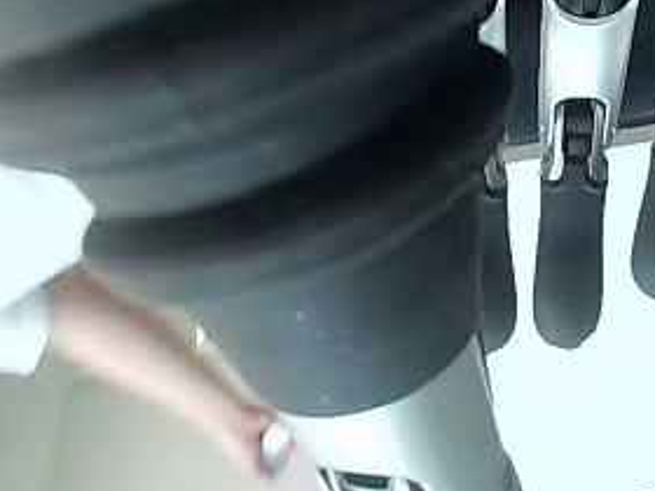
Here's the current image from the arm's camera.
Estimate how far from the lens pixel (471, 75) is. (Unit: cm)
I'd estimate 6.3 centimeters.

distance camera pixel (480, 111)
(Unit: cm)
Depth: 6.3 centimeters.

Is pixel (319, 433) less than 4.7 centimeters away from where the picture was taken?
no

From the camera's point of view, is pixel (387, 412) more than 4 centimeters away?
yes

